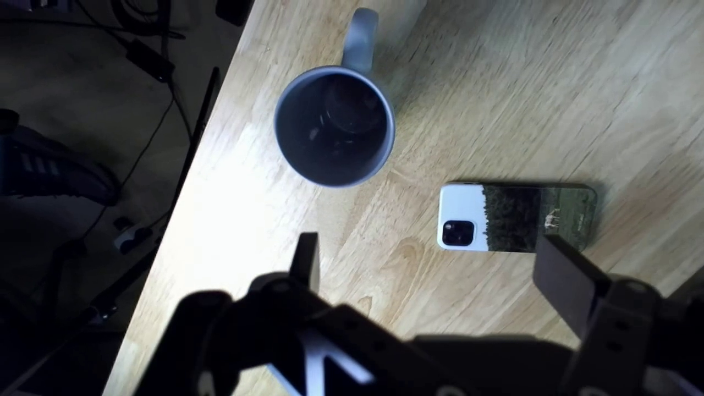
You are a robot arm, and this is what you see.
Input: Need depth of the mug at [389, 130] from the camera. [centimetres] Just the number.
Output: 27.4
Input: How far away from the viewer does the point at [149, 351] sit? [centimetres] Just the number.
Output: 56.6
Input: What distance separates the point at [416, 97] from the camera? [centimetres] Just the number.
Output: 38.5
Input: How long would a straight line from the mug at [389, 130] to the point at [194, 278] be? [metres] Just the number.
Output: 0.352
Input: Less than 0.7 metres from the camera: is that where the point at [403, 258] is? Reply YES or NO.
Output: YES
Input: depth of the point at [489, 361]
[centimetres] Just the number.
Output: 8.9
